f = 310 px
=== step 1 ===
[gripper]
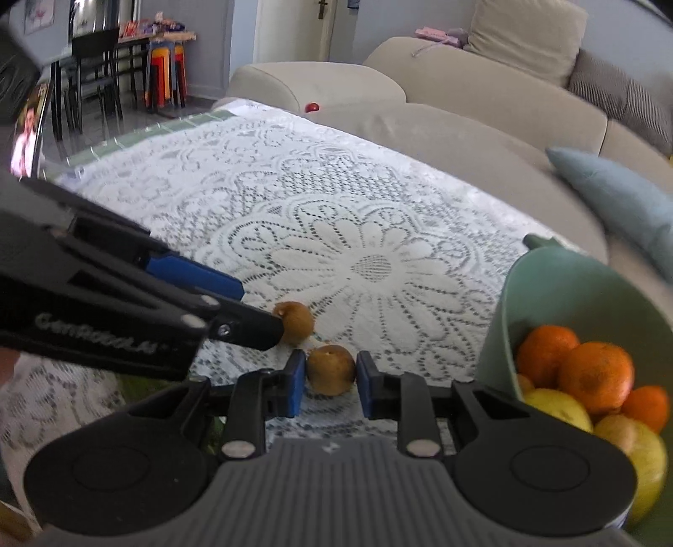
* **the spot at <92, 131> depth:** 1884 mm
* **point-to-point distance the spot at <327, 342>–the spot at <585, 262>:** 179 mm
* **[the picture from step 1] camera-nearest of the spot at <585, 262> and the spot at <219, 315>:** the spot at <219, 315>
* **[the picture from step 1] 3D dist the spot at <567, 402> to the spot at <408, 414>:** 93 mm
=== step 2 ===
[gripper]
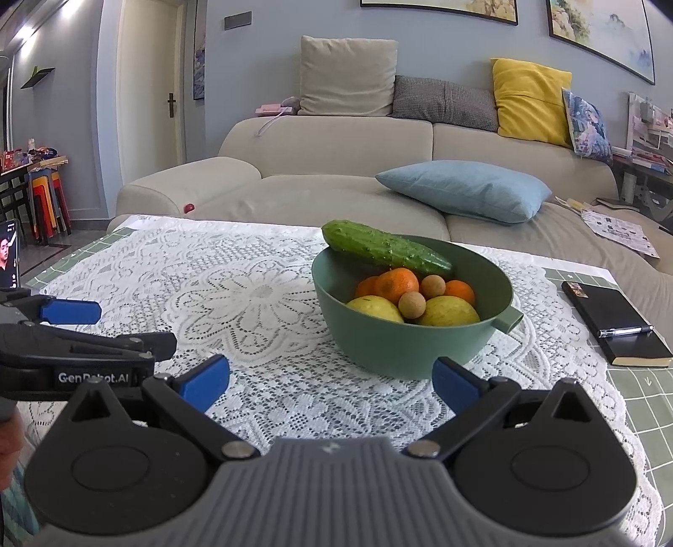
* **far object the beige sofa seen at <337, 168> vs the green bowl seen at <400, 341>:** the beige sofa
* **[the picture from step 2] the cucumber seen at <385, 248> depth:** 320 mm
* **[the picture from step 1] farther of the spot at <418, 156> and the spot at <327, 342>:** the spot at <418, 156>
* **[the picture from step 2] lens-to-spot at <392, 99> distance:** 1243 mm
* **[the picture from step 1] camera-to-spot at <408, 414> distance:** 72 mm
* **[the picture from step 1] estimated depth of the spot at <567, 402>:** 103 mm
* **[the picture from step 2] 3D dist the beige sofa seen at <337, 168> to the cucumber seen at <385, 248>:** 1058 mm
